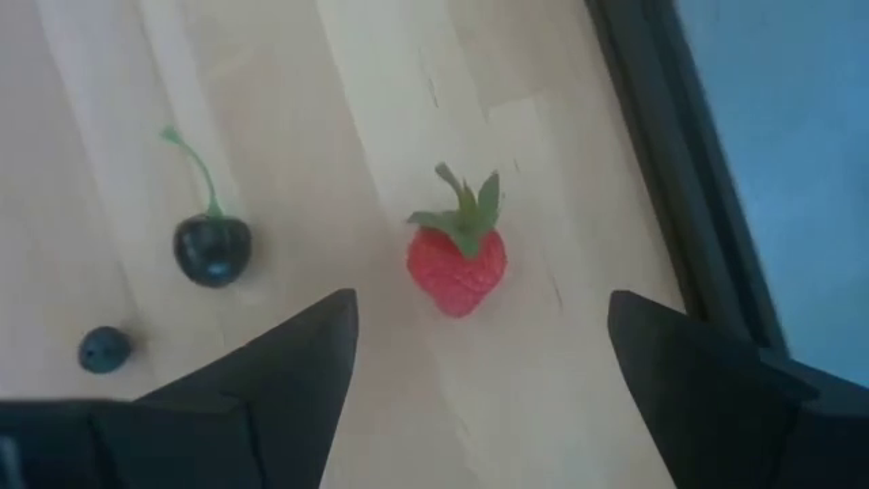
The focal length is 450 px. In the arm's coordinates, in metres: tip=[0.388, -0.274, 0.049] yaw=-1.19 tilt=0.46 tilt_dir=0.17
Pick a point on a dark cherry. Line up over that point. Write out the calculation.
Dark cherry: at (212, 238)
Going straight down, the gripper lands at: (450, 310)
Error right in the image ≈ -0.078 m
Error up in the image ≈ 0.024 m
Image right, in the arm's axes = (cos(yaw), sin(yaw)) = (cos(-1.19), sin(-1.19)) = (0.372, -0.928)
Image up, in the arm's axes = (-sin(yaw), cos(yaw)) = (0.928, 0.372)
Move = error right · image right + error up · image up = -0.078 · (0.372, -0.928) + 0.024 · (0.928, 0.372) = (-0.007, 0.081) m
Target = tip + move = (0.388, -0.274) + (-0.007, 0.081) = (0.381, -0.193) m
Distance to move = √((-0.007)² + 0.081²) = 0.081 m
Already lined up (within 0.02 m)? 0.081 ≥ 0.02, so no
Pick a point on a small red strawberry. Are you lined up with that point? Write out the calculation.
Small red strawberry: at (456, 257)
Going straight down, the gripper lands at: (450, 310)
Error right in the image ≈ -0.001 m
Error up in the image ≈ 0.017 m
Image right, in the arm's axes = (cos(yaw), sin(yaw)) = (cos(-1.19), sin(-1.19)) = (0.372, -0.928)
Image up, in the arm's axes = (-sin(yaw), cos(yaw)) = (0.928, 0.372)
Move = error right · image right + error up · image up = -0.001 · (0.372, -0.928) + 0.017 · (0.928, 0.372) = (0.015, 0.007) m
Target = tip + move = (0.388, -0.274) + (0.015, 0.007) = (0.403, -0.267) m
Distance to move = √(0.015² + 0.007²) = 0.017 m
Lined up (within 0.02 m)? 0.017 < 0.02, so yes
